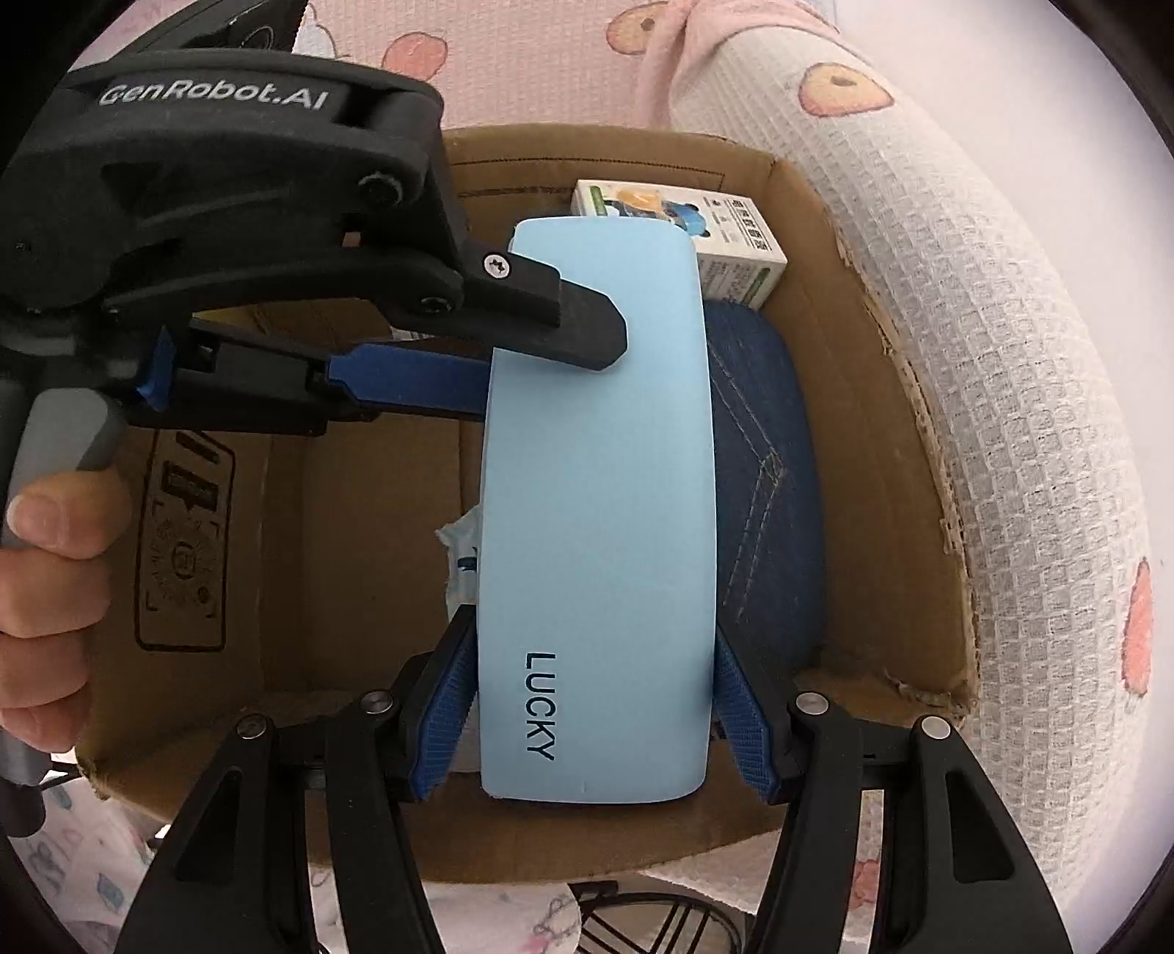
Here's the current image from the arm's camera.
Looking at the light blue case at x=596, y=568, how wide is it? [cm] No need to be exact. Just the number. 6
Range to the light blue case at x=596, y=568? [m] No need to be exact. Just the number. 0.10
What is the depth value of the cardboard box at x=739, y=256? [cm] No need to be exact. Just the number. 16
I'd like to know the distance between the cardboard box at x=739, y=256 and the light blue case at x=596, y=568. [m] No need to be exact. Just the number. 0.14
